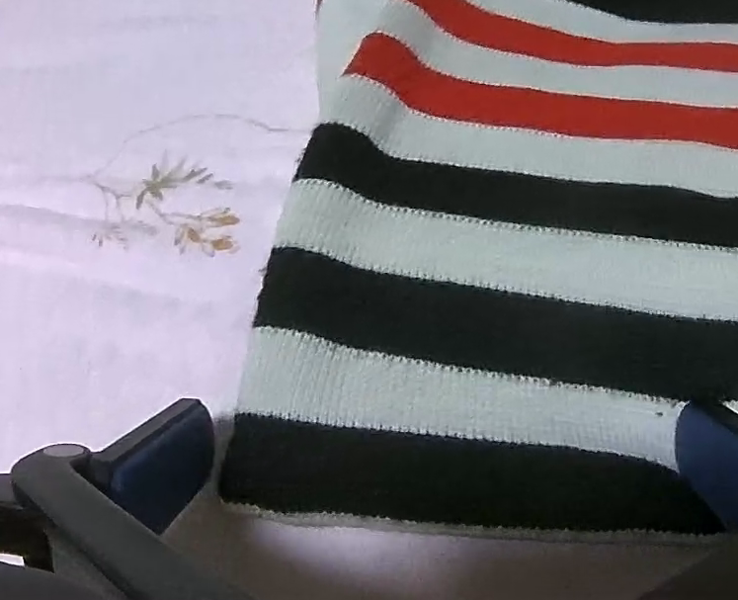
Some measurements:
Let me know the depth of the surface at (588, 340). (in cm) Return JSON. -> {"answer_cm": 14.9}
The surface at (508, 196) and the surface at (621, 154): distance in cm? Return JSON. -> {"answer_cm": 3.3}
If I'm looking through this camera, how far away is the surface at (508, 196) in cm? Return JSON. -> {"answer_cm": 17.1}
What's the z-distance of the surface at (366, 107) from the camera in cm? Return JSON. -> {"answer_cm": 18.4}
I'd like to know the distance between the surface at (369, 262) and the surface at (483, 423). (in cm) Return JSON. -> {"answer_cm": 4.4}
